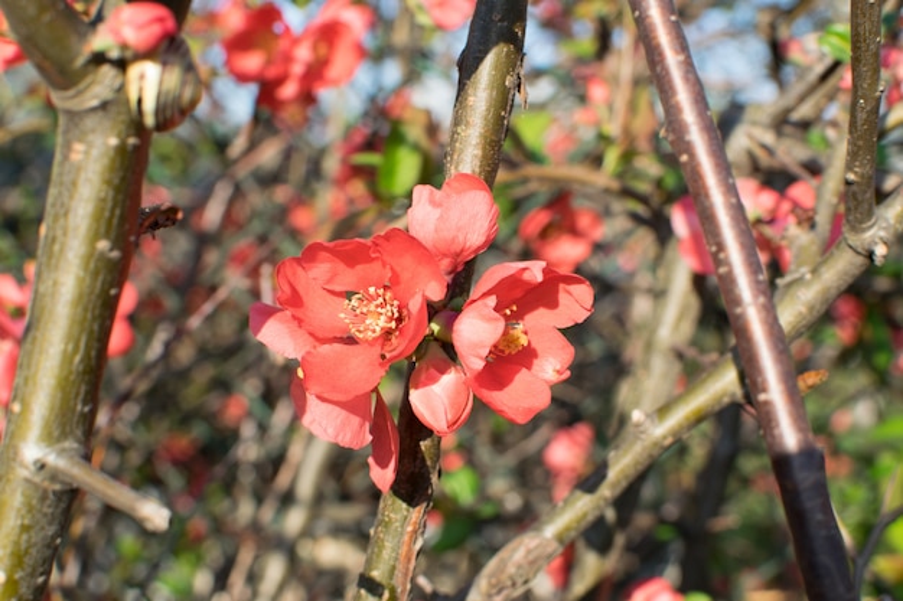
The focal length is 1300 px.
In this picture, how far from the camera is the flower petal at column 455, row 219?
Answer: Its depth is about 284 mm.
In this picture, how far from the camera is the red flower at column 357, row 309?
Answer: Its depth is about 313 mm.
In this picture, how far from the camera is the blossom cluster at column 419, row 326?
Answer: Its depth is about 279 mm.
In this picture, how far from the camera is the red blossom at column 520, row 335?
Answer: Its depth is about 300 mm.
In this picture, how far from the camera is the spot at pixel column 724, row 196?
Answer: Its depth is about 256 mm.
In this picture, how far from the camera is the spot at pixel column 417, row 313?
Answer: Its depth is about 277 mm.
